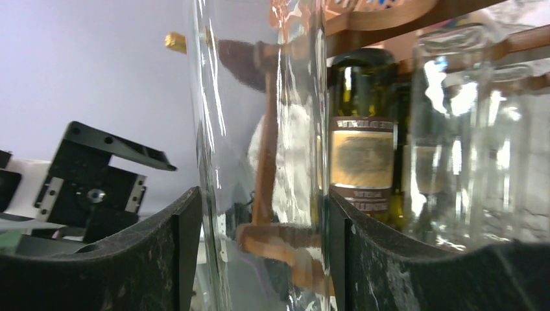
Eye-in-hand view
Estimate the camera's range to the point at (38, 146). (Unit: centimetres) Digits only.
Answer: 66.8
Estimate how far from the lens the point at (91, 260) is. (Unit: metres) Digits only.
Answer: 0.055
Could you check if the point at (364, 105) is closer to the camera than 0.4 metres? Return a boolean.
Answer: True
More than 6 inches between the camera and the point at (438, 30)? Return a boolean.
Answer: True
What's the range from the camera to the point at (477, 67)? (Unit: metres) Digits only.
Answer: 0.236
